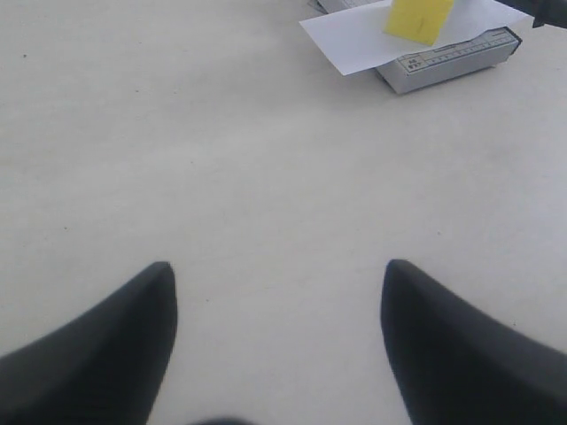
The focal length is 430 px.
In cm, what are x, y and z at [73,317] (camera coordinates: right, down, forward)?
(-15.8, 9.6, 33.4)

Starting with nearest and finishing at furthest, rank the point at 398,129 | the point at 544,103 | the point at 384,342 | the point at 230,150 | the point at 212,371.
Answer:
the point at 384,342
the point at 212,371
the point at 230,150
the point at 398,129
the point at 544,103

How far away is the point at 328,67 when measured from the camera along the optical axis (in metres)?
0.525

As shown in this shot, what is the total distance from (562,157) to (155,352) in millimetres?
530

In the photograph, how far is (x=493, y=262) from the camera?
15.88 inches

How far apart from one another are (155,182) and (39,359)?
1.159 ft

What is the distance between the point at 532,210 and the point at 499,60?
0.727 ft

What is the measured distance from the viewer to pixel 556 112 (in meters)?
0.529

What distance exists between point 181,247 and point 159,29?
29.8 centimetres

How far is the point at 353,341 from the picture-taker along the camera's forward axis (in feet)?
1.143

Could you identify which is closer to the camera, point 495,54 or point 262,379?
point 262,379

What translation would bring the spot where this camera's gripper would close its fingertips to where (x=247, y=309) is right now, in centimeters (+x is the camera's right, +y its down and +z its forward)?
(-2.4, 6.7, 23.1)

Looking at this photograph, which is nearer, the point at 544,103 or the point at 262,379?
the point at 262,379

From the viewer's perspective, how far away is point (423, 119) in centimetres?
49.6

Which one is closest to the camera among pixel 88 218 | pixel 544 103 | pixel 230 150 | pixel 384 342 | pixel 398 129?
pixel 384 342

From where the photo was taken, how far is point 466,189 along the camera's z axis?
0.447 m

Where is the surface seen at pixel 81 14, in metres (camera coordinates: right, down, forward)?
(-0.240, -0.219, 0.527)

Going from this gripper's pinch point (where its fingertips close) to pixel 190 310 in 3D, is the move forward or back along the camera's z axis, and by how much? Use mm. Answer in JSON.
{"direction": "forward", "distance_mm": 225}

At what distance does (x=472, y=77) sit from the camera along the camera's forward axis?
1.793 ft

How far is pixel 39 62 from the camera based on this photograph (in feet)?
1.559

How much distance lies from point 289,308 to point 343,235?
0.089 m

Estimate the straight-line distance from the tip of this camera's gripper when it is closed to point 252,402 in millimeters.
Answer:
232

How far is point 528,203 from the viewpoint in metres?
0.447

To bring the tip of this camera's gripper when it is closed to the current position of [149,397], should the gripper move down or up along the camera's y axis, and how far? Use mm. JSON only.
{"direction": "down", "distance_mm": 19}

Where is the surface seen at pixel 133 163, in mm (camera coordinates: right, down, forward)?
(-140, -29, 418)

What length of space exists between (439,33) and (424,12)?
0.191 ft

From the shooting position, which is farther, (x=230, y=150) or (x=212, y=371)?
(x=230, y=150)
